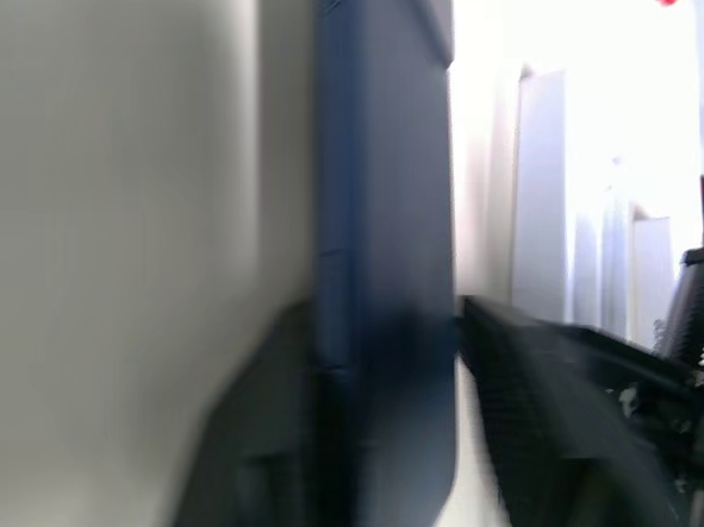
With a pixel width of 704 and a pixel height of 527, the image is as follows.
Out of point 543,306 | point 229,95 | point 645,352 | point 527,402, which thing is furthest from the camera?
point 543,306

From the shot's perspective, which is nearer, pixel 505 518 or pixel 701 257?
pixel 505 518

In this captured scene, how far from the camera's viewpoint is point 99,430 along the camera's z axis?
0.072 m

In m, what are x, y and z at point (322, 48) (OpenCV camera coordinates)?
(-0.005, -0.038, 0.082)

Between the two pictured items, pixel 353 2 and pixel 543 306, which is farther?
pixel 543 306

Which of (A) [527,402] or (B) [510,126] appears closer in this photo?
(A) [527,402]

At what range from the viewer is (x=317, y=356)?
0.242ft

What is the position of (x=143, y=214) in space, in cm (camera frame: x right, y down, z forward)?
(-3.5, -0.8, 7.8)

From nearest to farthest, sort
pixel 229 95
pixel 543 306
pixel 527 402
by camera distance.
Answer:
pixel 527 402
pixel 229 95
pixel 543 306

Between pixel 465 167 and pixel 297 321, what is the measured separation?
4.35 inches

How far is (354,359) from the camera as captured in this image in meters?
0.074

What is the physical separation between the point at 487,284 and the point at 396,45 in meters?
0.105

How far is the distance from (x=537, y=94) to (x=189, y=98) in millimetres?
168

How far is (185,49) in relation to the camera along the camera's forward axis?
8.6 centimetres

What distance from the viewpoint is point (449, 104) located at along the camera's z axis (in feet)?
0.451

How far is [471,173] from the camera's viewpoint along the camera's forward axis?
0.172m

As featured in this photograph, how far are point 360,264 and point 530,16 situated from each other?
213 mm

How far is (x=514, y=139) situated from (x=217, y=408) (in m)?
0.181

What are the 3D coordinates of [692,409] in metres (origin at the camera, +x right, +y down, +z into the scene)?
(0.098, 0.042, 0.134)

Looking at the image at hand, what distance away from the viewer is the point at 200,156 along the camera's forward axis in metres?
0.086

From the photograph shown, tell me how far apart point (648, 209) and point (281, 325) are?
0.391 metres

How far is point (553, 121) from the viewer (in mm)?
198

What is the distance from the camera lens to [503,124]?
196 millimetres
